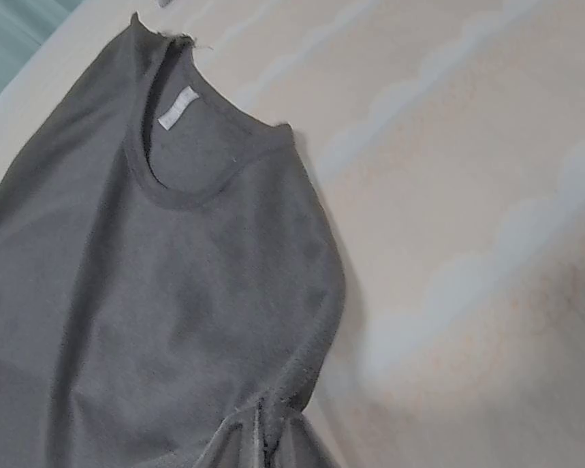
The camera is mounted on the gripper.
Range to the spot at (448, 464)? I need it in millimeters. 85 mm.
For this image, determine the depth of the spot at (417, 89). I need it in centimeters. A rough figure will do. 14 cm.
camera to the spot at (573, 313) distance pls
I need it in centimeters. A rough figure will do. 9 cm.
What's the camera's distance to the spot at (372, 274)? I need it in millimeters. 121 mm.
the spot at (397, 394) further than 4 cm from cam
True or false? True.
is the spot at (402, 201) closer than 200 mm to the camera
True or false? True.
